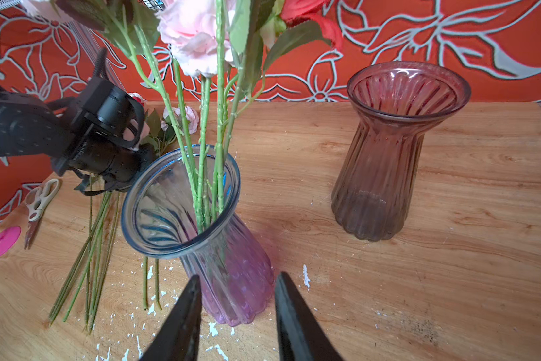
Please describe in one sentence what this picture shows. Two ribbed glass vases, one of them holding artificial-looking flowers, stand on a wooden surface in front of a red patterned backdrop, with a black robotic gripper and loose flower stems at the left.
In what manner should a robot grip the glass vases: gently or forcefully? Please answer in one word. Gently
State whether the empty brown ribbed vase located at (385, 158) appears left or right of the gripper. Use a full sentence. Relative to my fingers, the empty brown ribbed vase located at (385, 158) is on my right.
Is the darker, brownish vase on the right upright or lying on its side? The vase on the right is standing upright.
